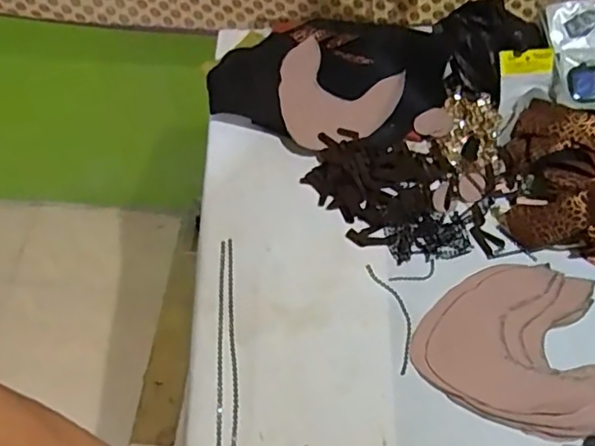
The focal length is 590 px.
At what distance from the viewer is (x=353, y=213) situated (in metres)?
0.730

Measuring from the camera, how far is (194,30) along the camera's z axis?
1025mm

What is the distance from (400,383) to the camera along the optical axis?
63.7cm

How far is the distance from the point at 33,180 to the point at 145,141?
0.377 m

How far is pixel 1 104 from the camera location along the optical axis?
130.1cm

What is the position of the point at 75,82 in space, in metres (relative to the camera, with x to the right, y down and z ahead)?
(-0.449, -0.284, 1.212)

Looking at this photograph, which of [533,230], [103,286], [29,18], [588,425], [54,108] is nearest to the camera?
[588,425]

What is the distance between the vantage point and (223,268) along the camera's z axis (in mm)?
702

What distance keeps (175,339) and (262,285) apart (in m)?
0.823

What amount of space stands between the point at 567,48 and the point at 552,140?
161mm

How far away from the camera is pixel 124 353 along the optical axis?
159.7 centimetres

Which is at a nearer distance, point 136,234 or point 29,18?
point 29,18

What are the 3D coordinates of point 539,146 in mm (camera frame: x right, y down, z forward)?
(294, -93, 711)

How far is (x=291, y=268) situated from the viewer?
2.318ft

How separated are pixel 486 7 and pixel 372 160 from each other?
257 millimetres

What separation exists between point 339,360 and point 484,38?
17.54 inches

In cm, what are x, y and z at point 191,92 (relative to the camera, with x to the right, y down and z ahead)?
(-21.7, -26.7, 121.9)

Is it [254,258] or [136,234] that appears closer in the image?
[254,258]

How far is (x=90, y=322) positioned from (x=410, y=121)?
1037 millimetres

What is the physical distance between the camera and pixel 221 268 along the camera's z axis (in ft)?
2.304

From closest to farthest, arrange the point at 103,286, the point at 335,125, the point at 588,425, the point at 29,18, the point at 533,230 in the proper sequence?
1. the point at 588,425
2. the point at 533,230
3. the point at 335,125
4. the point at 29,18
5. the point at 103,286

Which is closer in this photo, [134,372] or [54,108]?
[54,108]

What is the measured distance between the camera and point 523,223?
69.4 centimetres
